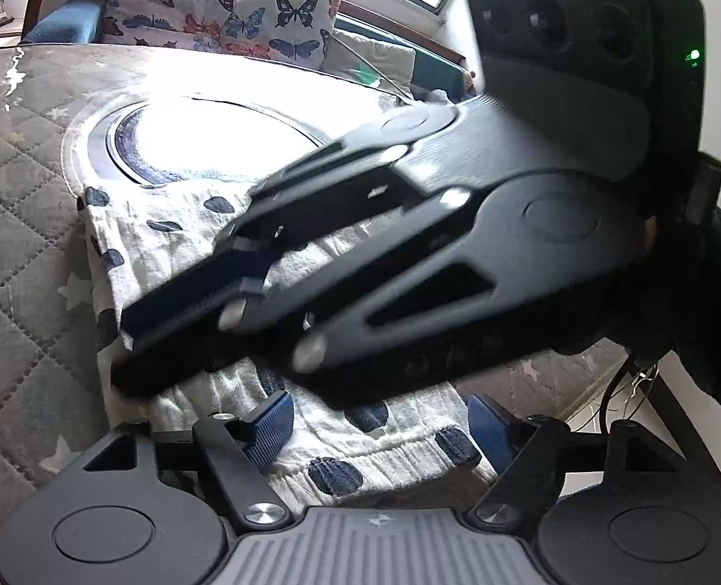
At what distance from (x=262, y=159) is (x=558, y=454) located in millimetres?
350

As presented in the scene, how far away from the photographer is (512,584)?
1.62 inches

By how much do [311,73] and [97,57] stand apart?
1.309ft

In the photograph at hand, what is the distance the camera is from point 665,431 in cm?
170.1

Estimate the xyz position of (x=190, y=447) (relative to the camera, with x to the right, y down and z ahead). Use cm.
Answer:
(-4.1, 3.7, 8.5)

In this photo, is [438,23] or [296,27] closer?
[296,27]

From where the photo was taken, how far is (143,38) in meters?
1.222

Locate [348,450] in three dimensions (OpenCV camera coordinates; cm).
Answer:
(-0.5, 6.2, 14.8)

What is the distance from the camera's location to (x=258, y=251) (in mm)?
114

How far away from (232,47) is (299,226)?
6.247 feet

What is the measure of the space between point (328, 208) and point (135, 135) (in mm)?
288

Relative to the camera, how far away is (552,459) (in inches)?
2.94

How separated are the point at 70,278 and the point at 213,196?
0.102 m

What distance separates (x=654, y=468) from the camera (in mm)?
63

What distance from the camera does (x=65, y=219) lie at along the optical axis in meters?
0.199

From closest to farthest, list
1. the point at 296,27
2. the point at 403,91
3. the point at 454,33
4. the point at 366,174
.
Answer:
the point at 366,174 → the point at 296,27 → the point at 403,91 → the point at 454,33

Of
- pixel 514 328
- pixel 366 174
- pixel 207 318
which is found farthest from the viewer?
pixel 366 174

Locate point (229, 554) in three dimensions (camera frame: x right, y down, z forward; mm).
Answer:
(-21, 40, 50)

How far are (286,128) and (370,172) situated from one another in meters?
0.369

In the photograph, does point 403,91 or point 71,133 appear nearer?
point 71,133

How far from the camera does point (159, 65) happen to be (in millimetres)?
436

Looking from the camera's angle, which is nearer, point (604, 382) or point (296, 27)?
point (604, 382)

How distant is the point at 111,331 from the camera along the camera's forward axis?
0.483ft
